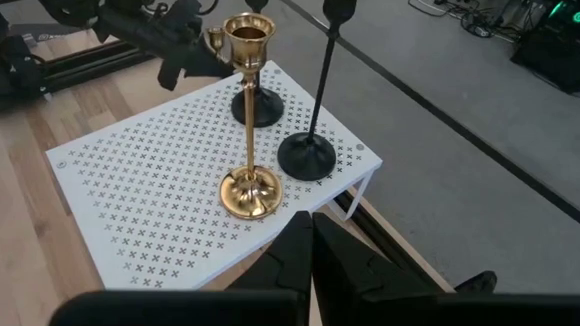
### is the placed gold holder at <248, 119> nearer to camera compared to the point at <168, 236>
Yes

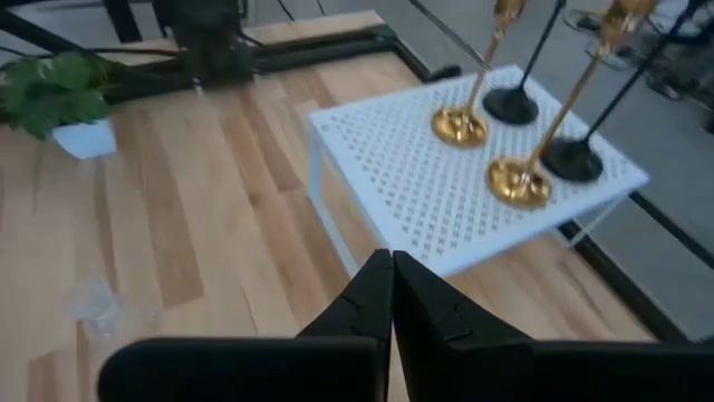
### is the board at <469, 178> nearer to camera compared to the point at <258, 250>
Yes

